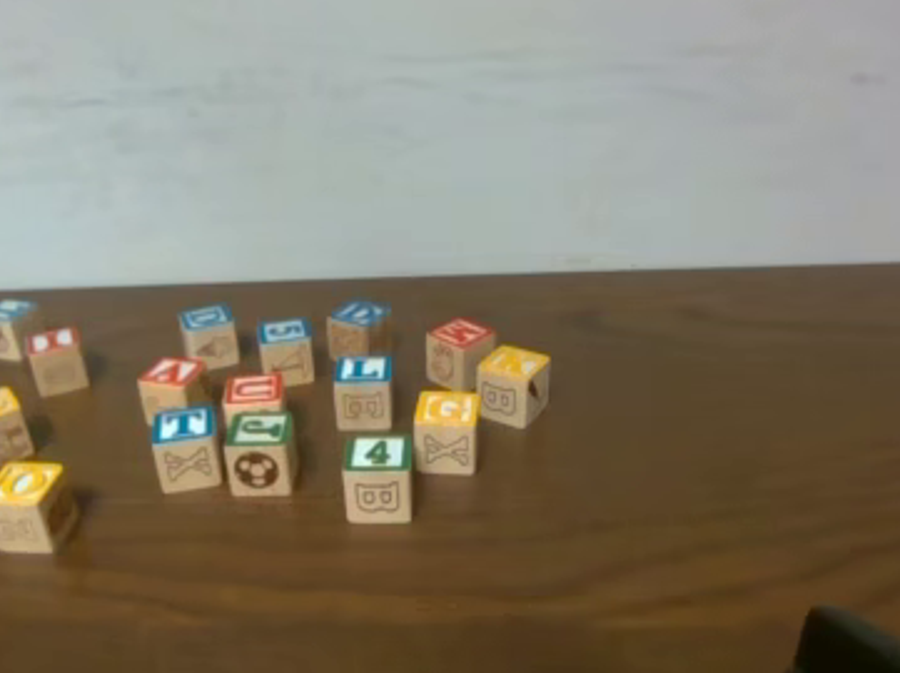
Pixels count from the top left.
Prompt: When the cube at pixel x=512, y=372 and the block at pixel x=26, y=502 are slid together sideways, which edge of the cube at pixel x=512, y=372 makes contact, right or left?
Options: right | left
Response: left

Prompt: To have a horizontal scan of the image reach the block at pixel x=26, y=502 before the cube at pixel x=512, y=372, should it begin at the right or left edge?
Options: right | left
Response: left

